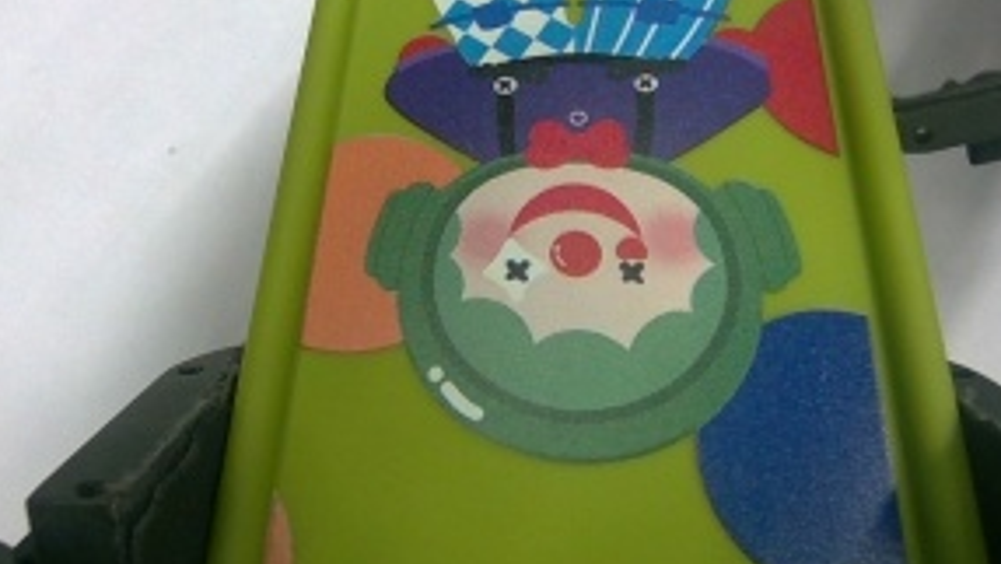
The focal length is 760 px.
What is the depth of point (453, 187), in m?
0.082
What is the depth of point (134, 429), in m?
0.068
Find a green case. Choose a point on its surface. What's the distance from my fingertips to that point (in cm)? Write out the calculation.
Where the fingertips would meet: pixel (562, 383), depth ≈ 11.2 cm
Green case: pixel (600, 495), depth ≈ 6.8 cm
Ahead = object depth - fingertip depth = 6.8 - 11.2 = -4.4 cm
Right of the fingertips ≈ -0.1 cm
Down from the fingertips ≈ 0.7 cm
Straight-line distance = sqrt(ahead^2 + right^2 + down^2) = sqrt((-4.4)^2 + (-0.1)^2 + 0.7^2) = 4.5 cm
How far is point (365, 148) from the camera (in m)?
0.086
